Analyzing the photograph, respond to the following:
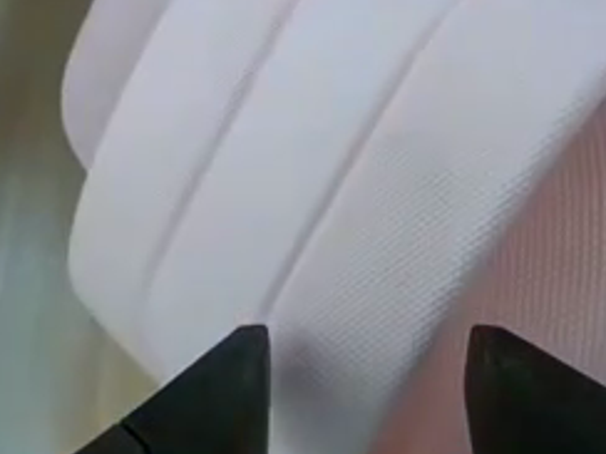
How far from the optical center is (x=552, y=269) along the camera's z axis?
125 millimetres

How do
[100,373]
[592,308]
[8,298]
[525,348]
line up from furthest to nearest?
[8,298] → [100,373] → [592,308] → [525,348]

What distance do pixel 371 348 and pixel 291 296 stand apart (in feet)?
0.050

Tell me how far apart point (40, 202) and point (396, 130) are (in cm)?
24.2

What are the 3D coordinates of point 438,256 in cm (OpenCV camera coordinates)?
(1.8, 0.4, 10.7)

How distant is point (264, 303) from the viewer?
0.123 metres

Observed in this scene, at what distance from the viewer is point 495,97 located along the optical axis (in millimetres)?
106

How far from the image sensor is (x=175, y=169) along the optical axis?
137mm

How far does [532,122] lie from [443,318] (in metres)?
0.028

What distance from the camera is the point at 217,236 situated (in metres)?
0.130

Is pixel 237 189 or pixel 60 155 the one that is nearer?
pixel 237 189

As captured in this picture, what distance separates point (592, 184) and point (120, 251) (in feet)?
0.265

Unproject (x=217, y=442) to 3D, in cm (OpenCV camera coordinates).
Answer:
(-0.8, 1.9, 7.1)

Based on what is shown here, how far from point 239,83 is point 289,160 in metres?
0.018

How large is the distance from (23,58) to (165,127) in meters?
0.301

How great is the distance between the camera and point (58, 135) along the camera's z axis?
33.5cm

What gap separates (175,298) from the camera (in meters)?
0.136

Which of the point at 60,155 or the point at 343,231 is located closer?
the point at 343,231

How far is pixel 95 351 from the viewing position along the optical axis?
0.823 feet

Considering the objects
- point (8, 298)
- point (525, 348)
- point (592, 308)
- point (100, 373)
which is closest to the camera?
point (525, 348)

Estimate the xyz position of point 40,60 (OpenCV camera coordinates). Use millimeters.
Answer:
(-126, -80, 387)

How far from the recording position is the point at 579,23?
0.105 m

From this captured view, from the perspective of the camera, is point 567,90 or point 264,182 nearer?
point 567,90
